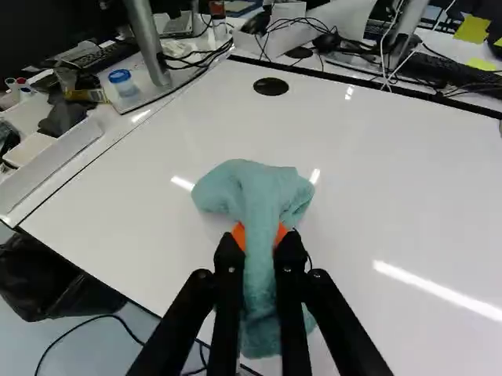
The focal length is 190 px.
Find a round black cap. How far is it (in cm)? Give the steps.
Position in the image: (270, 85)
Edges: (252, 86), (289, 86)
Apparent size = 289 − 252 = 37 px
Real size ≈ 9.0 cm
Depth = focal length × real size / apparent size = 190 × 9.0 / 37 = 46.2 cm
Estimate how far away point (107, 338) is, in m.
0.79
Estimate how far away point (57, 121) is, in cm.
36.9
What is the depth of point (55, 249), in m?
0.23
